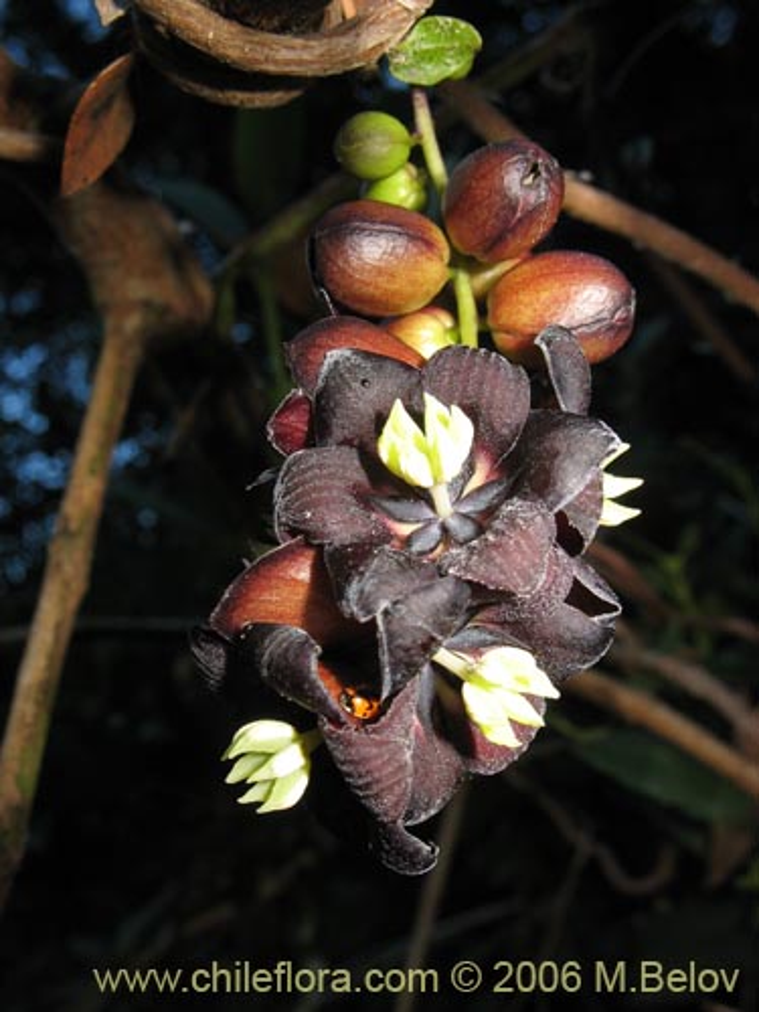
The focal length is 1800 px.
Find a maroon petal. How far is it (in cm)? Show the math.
Pixel: (399, 774)
Endpoints: (393, 699), (409, 873)
Span in pixels = √((409 − 393)² + (873 − 699)²) = 175 px
Physical span ≈ 1.5 cm
Depth = focal length × physical span / span in pixels = 1800 × 1.5 / 175 = 15.4 cm
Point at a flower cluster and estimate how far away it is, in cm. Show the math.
Pixel: (415, 579)
Endpoints: (334, 822), (488, 353)
Span in pixels = √((488 − 334)² + (822 − 353)²) = 494 px
Physical span ≈ 4.3 cm
Depth = focal length × physical span / span in pixels = 1800 × 4.3 / 494 = 15.7 cm
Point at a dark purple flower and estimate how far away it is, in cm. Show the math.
Pixel: (355, 675)
Endpoints: (254, 565), (456, 788)
Span in pixels = √((456 − 254)² + (788 − 565)²) = 301 px
Physical span ≈ 2.6 cm
Depth = focal length × physical span / span in pixels = 1800 × 2.6 / 301 = 15.5 cm
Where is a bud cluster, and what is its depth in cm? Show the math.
Pixel: (466, 243)
Endpoints: (345, 203), (632, 316)
Span in pixels = √((632 − 345)² + (316 − 203)²) = 308 px
Physical span ≈ 2.9 cm
Depth = focal length × physical span / span in pixels = 1800 × 2.9 / 308 = 16.9 cm
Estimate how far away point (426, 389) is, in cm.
15.8
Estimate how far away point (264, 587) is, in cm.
15.5
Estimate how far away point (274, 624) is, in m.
0.15
